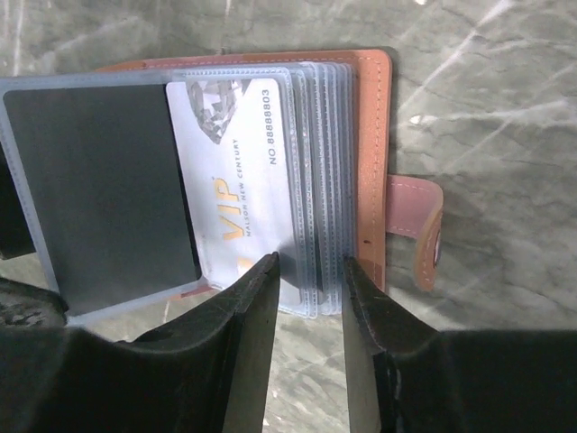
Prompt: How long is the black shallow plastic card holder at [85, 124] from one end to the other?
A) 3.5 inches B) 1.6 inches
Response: A)

